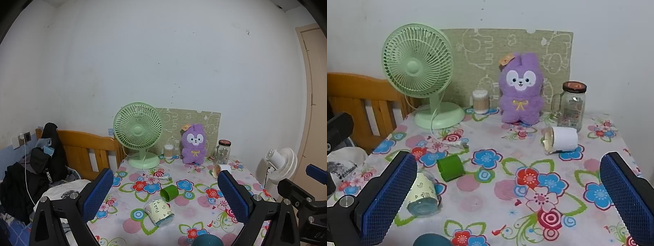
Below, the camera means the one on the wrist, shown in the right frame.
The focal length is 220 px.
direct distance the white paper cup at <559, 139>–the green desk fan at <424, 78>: 15 inches
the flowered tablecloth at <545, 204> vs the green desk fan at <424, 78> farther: The green desk fan
